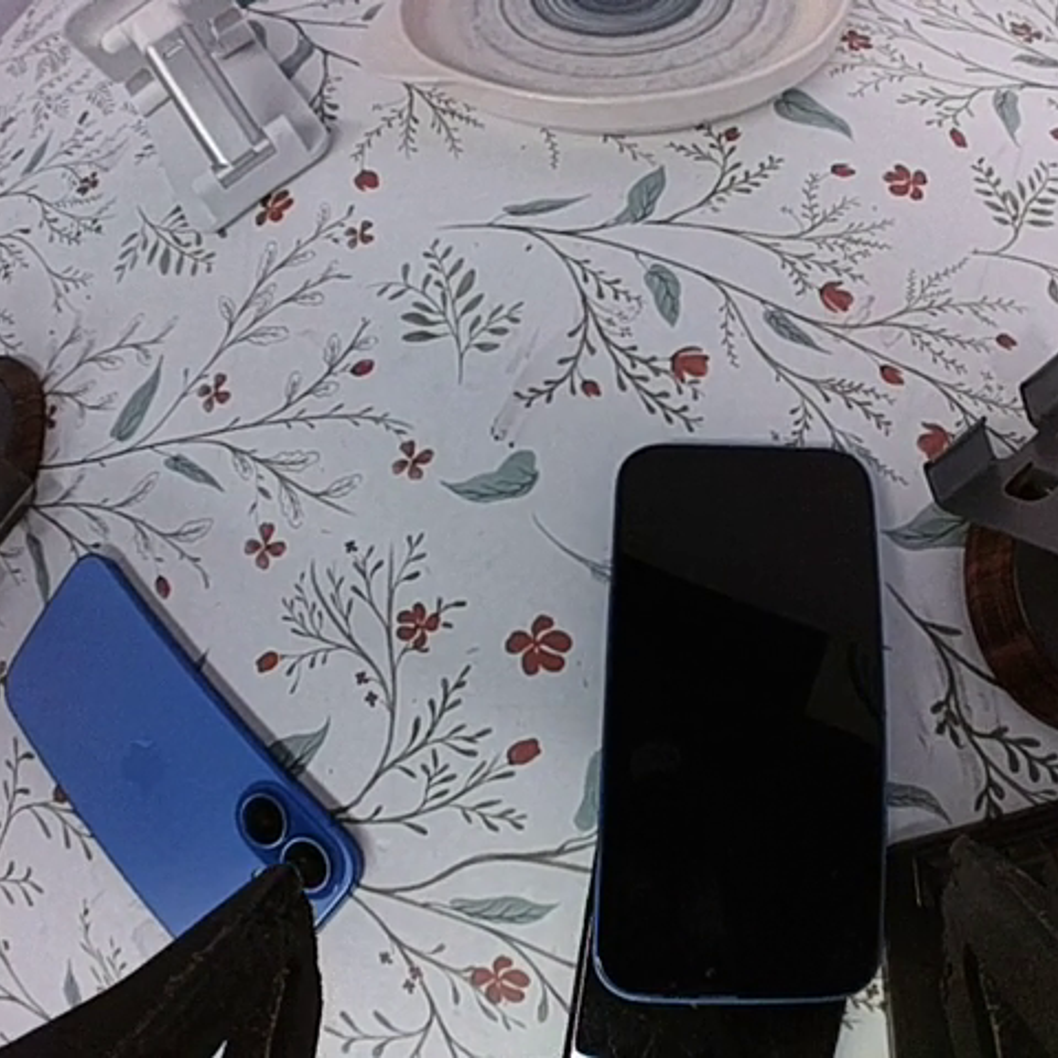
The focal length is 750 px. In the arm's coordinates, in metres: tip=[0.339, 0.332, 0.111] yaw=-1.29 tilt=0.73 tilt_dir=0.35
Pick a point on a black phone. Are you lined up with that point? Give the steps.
Black phone: at (741, 838)
Spot straight below the gripper: (650, 835)
Offset right in the image ≈ 0.021 m
Offset up in the image ≈ -0.002 m
Image right, in the arm's axes = (cos(yaw), sin(yaw)) = (cos(-1.29), sin(-1.29)) = (0.277, -0.961)
Image up, in the arm's axes = (-sin(yaw), cos(yaw)) = (0.961, 0.277)
Move = offset right × image right + offset up × image up = 0.021 × (0.277, -0.961) + (-0.002) × (0.961, 0.277) = (0.004, -0.021) m
New position = tip + move = (0.339, 0.332) + (0.004, -0.021) = (0.343, 0.311) m
Length of the move = √(0.004² + (-0.021)²) = 0.021 m
Lined up (within 0.02 m)? 0.021 ≥ 0.02, so no
